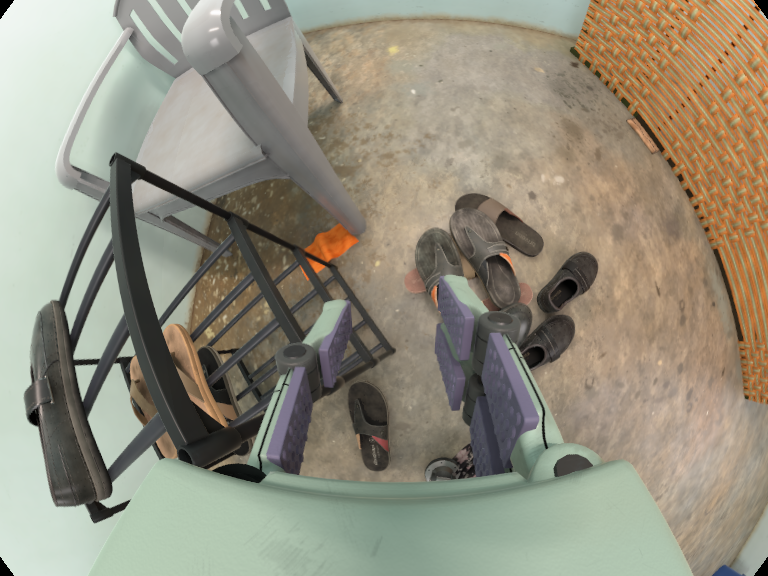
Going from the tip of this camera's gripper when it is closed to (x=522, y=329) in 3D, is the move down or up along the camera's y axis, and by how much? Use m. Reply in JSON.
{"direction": "down", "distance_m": 0.073}

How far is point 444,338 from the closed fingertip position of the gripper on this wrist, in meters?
0.024

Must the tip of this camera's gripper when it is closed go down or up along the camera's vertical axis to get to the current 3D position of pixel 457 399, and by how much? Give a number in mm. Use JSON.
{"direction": "down", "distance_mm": 24}

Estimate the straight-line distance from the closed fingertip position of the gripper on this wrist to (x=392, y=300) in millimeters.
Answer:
604

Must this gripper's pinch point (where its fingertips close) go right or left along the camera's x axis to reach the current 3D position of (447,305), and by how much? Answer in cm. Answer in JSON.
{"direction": "right", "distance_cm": 2.3}

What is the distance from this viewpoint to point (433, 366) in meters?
0.692

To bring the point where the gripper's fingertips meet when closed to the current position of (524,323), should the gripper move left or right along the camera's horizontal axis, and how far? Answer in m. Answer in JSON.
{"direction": "right", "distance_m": 0.314}

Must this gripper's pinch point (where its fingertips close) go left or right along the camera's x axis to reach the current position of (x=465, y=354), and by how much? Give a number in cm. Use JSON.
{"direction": "right", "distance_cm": 2.5}

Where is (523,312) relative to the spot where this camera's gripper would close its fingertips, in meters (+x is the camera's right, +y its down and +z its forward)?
(0.310, 0.035, 0.455)

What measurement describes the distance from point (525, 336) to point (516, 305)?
0.076 m

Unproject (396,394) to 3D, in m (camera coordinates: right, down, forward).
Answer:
(0.033, 0.278, 0.702)

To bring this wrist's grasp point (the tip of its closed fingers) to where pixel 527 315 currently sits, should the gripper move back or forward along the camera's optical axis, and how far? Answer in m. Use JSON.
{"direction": "forward", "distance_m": 0.456}

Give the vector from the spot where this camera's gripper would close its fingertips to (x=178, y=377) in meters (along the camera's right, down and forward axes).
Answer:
(-0.126, 0.032, 0.001)

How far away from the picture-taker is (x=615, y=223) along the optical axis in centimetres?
62.0

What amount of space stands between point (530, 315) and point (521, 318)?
3.1 cm

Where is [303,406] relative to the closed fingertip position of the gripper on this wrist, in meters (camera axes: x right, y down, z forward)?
(-0.029, 0.015, -0.051)

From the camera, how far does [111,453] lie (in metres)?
0.481

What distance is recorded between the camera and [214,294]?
0.862 meters

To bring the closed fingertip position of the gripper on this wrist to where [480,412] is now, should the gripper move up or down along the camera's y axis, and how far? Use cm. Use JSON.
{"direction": "down", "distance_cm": 2.1}
